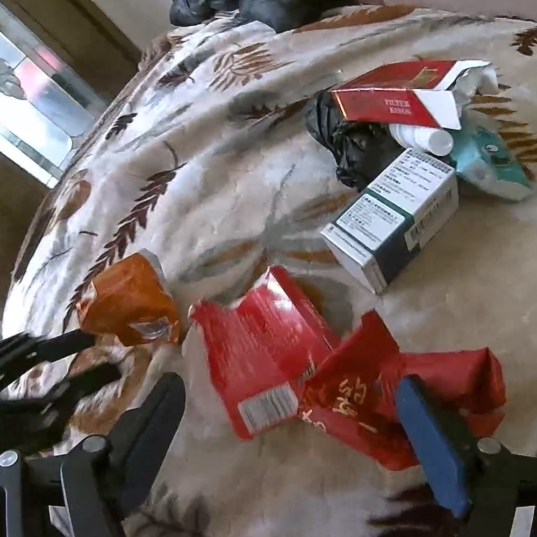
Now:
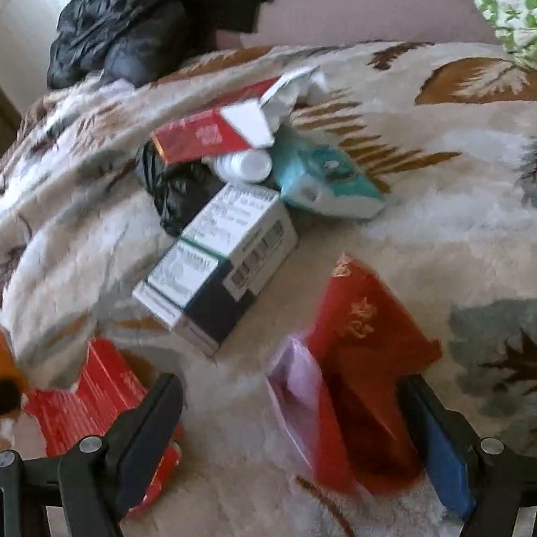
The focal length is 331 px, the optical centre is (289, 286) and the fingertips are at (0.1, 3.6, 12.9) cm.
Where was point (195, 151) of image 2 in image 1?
[381, 117]
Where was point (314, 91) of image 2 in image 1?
[485, 83]
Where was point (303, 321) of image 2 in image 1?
[459, 277]
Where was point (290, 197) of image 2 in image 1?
[464, 174]
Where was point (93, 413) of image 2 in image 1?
[256, 330]
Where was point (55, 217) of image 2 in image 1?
[209, 149]
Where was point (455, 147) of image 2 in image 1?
out of view
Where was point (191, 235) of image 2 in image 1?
[376, 189]
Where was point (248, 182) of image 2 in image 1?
[429, 153]
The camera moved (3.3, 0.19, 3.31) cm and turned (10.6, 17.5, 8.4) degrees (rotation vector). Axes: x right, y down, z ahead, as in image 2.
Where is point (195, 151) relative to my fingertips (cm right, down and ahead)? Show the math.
Same point in image 1: (381, 117)
Lens distortion: too large to triangulate
Estimated depth ≈ 15.3 cm
Right of the camera ≈ -4.8 cm
Down from the camera ≈ -6.8 cm
From the fingertips = (right, down, depth) − fingertips = (-4.8, -6.8, 15.3) − (0.1, 3.6, 12.9) = (-4.9, -10.4, 2.4) cm
Between the fingers? no
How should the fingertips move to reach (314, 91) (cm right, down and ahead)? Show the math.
Same point in image 1: (485, 83)
Lens distortion: too large to triangulate
Estimated depth ≈ 14.4 cm
Right of the camera ≈ 1.2 cm
Down from the camera ≈ -9.7 cm
From the fingertips = (right, down, depth) − fingertips = (1.2, -9.7, 14.4) − (0.1, 3.6, 12.9) = (1.1, -13.3, 1.5) cm
Between the fingers? no
